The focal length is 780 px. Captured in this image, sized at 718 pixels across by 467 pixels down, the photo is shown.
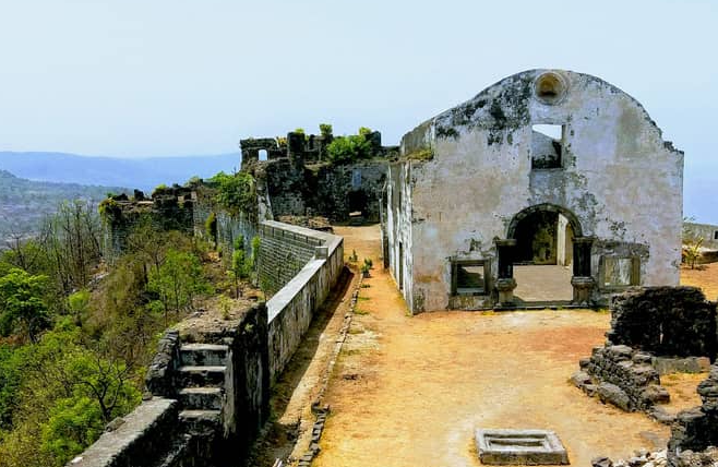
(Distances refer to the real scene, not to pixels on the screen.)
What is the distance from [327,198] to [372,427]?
27.9m

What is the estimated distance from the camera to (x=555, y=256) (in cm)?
2843

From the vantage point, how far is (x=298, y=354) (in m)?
14.4

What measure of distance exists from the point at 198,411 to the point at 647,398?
250 inches

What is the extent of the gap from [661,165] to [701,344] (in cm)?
666

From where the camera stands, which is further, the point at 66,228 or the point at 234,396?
the point at 66,228

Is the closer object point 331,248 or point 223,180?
point 331,248

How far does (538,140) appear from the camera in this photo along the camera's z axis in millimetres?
25731

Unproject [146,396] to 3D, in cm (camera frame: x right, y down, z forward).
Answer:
(-209, 160, 750)

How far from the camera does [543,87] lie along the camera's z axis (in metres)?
18.5

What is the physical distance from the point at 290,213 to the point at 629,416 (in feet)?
87.7

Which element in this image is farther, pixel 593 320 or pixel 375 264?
pixel 375 264

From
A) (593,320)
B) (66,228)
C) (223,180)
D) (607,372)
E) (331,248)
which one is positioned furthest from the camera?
(66,228)

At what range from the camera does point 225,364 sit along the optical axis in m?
8.34

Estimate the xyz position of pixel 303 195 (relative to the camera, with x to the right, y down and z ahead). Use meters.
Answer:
(-2.66, -1.79, 37.35)

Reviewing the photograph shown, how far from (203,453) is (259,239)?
62.2ft

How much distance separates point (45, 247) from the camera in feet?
129

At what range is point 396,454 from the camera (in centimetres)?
948

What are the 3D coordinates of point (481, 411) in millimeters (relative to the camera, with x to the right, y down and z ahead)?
(1746, 2549, 11139)

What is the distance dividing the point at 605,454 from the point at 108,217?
3086 centimetres

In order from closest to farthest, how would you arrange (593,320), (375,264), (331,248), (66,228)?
1. (593,320)
2. (331,248)
3. (375,264)
4. (66,228)

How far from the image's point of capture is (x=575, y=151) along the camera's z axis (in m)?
18.8

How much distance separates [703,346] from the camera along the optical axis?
13566 millimetres
